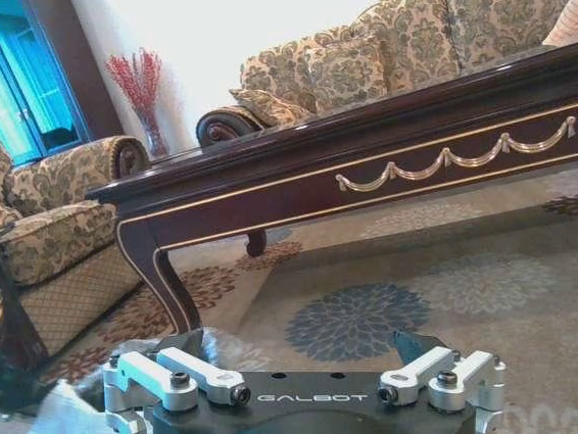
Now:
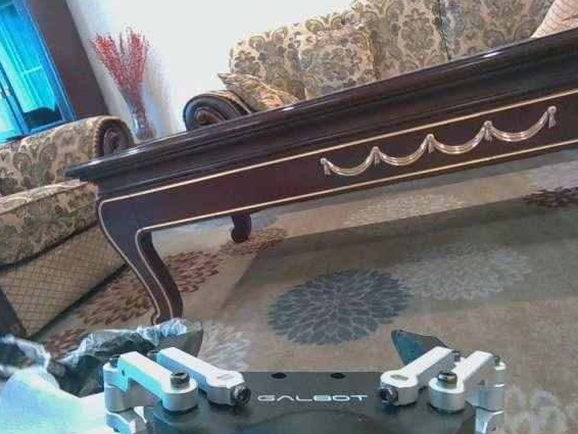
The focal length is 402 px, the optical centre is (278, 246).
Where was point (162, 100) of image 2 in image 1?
[175, 116]
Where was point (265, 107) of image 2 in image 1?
[276, 122]
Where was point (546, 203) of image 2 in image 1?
[567, 211]
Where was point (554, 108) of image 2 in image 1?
[572, 118]
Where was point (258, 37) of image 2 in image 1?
[268, 52]
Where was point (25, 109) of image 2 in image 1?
[42, 130]
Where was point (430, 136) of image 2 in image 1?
[446, 149]
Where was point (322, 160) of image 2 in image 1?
[337, 177]
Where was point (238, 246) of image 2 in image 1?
[254, 261]
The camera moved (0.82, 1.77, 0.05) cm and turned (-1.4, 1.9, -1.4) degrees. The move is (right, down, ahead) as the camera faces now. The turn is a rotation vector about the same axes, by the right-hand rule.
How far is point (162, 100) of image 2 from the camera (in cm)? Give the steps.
Same point in image 1: (175, 116)
Lens distortion: small
Corrected for the turn = (175, 116) rotated by (1.4, -1.9, 1.4) degrees = (163, 101)
Disparity in x = 163 − 162 = 1 px, too small to triangulate
Depth by eye ≈ 302.1 cm
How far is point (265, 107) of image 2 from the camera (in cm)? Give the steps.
Same point in image 1: (276, 122)
Lens distortion: small
Corrected for the turn = (276, 122) rotated by (1.4, -1.9, 1.4) degrees = (266, 111)
Disparity in y = 111 − 107 = 4 px, too small to triangulate
Depth by eye ≈ 206.6 cm
